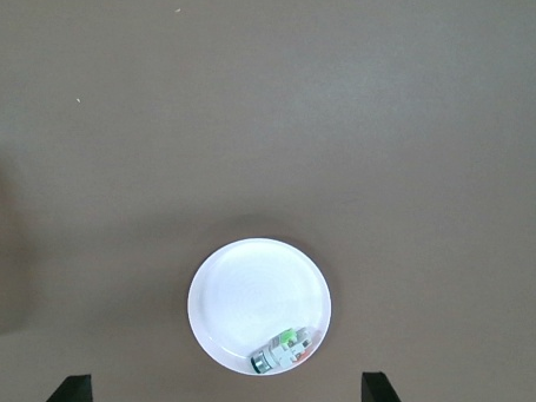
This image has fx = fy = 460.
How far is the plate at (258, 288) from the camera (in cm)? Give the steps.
Physical size ≈ 18.5 cm
Edges: (187, 306), (330, 306)
Apparent size = 330 - 187 = 143 px
Depth = focal length * physical size / apparent size = 460 * 18.5 / 143 = 59.5 cm
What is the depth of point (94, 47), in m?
0.565
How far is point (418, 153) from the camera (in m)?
0.566
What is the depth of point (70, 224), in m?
0.601
